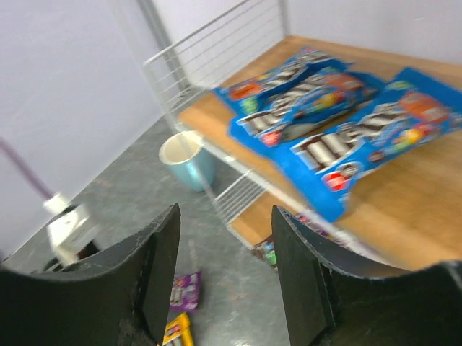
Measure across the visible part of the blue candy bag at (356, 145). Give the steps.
Actual size ≈ 13.0 cm
Edges: (298, 189), (442, 83)
Size in pixels = √((442 - 298)² + (189 - 83)²) = 179 px
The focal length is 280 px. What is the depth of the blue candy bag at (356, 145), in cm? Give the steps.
Distance from the camera = focal length · actual size / size in pixels = 280 · 13.0 / 179 = 20.3 cm
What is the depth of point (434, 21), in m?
0.383
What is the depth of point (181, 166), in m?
0.492
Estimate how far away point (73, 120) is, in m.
0.685
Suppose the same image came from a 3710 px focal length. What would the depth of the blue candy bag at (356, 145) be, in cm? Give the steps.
Distance from the camera = focal length · actual size / size in pixels = 3710 · 13.0 / 179 = 269.4 cm
